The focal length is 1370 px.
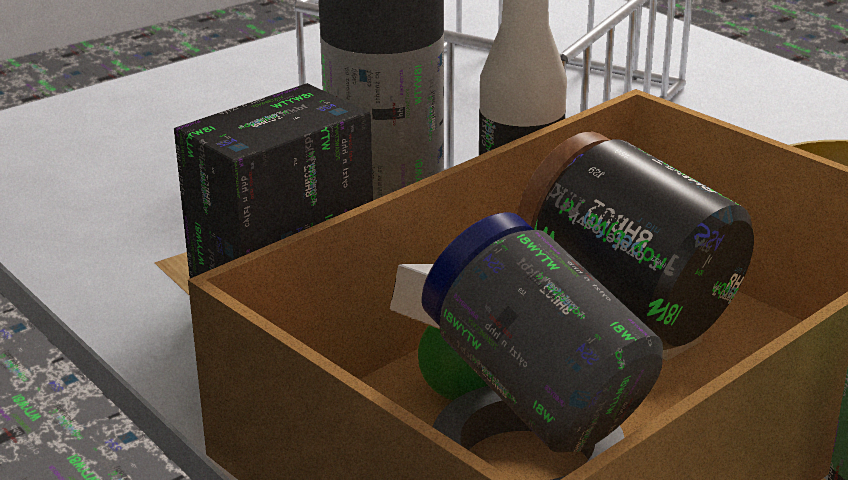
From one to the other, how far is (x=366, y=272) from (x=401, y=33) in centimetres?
18.8

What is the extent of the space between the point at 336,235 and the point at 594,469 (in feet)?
0.850

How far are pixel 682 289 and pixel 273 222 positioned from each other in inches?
9.43

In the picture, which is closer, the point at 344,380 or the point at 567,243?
the point at 344,380

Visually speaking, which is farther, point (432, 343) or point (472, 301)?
point (432, 343)

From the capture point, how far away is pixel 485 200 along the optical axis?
0.888 meters

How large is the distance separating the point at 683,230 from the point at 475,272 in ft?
0.393

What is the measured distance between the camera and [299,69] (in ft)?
3.727

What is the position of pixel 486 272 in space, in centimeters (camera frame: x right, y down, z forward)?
(3.0, 1.6, 65.9)

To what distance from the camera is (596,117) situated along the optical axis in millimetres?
939

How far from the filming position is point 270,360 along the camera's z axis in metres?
0.709

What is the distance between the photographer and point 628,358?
631 mm

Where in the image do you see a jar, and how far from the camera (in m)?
(541,331), 0.639 m

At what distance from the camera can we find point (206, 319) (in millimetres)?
746

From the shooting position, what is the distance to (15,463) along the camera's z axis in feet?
7.209

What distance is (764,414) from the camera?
69.9 centimetres

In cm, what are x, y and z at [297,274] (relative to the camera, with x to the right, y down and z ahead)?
(-7.3, 2.0, 79.4)

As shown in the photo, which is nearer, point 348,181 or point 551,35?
point 348,181
